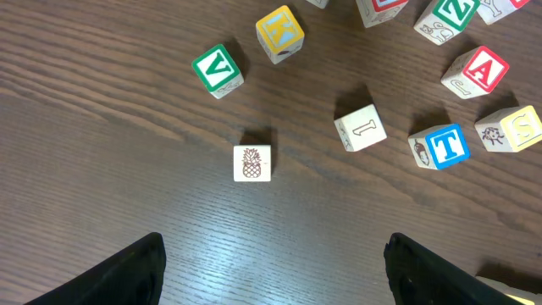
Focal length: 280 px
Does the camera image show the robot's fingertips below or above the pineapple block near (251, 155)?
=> below
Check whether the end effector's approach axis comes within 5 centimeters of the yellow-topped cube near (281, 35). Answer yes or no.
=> no
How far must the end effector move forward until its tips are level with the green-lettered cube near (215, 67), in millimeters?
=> 160 millimeters
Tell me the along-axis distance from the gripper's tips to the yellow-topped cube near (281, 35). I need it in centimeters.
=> 17.1 centimeters
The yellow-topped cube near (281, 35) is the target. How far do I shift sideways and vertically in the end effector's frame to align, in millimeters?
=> 7 millimeters to the right and 60 millimeters up
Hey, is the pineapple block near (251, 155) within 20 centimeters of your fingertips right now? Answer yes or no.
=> yes
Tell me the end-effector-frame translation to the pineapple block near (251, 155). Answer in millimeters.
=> 17 millimeters to the left, 28 millimeters down and 130 millimeters forward
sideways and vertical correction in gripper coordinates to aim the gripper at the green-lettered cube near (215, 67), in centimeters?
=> 4.6 centimeters to the left and 3.7 centimeters up
